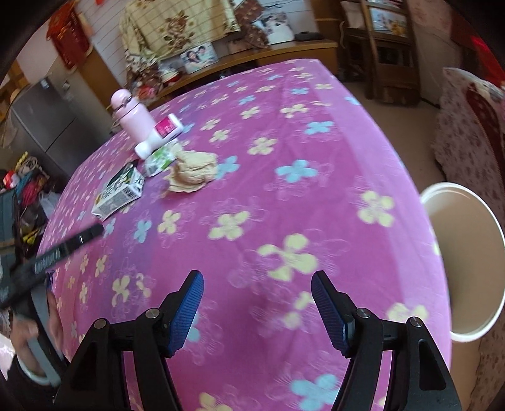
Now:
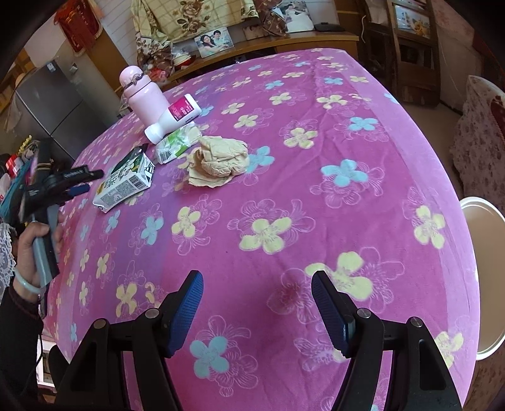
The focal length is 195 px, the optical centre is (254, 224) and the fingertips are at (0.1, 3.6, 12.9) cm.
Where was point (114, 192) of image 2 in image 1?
[110, 202]
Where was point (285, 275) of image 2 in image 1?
[243, 256]
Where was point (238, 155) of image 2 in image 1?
[207, 164]
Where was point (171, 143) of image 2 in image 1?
[157, 158]
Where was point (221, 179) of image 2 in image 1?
[196, 185]
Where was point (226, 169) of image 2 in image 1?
[198, 176]
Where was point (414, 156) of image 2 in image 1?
[365, 149]
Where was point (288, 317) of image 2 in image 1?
[245, 290]
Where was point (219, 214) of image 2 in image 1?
[194, 214]
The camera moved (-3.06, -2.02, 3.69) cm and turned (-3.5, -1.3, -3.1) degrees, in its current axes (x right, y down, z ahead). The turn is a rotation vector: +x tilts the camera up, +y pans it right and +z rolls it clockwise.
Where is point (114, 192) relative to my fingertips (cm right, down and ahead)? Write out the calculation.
Match in image 1: (110, 202)
Lens distortion: too large to triangulate
Estimated depth ≈ 23.6 cm
Right of the camera ≈ -21.1 cm
Down from the camera ≈ -4.9 cm
From the fingertips = (right, down, depth) − fingertips = (-21.1, -4.9, 23.6) − (0.1, 3.6, 12.9) = (-21.2, -8.5, 10.7) cm
Is that point where the fingertips would close? no
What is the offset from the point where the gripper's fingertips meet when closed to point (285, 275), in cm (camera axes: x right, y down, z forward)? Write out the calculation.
Match in image 1: (243, 256)
Lens distortion: small
Corrected for the turn = (243, 256) rotated by (3.5, 1.3, 3.1) degrees = (246, 243)
Disparity in x = 246 − 285 = -39 px
Pixels from centre = 246 − 254 = -8 px
Depth = (focal length × move right − pixels from centre × move ahead) / disparity = (195 × (-3.06) − (-8) × 3.69) / (-39) = (-596.7 − (-29.52)) / (-39) = -567.18 / (-39) = 14.5 cm
Right of the camera = (x − centre x) × depth / focal length = (285 − 254) × 14.5 / 195 = 2.3 cm
Down from the camera = (y − centre y) × depth / focal length = (275 − 224) × 14.5 / 195 = 3.8 cm
From the fingertips = (right, down, depth) − fingertips = (2.3, 3.8, 14.5) − (0.1, 3.6, 12.9) = (2.2, 0.2, 1.6) cm
Is that point where the fingertips would close? no
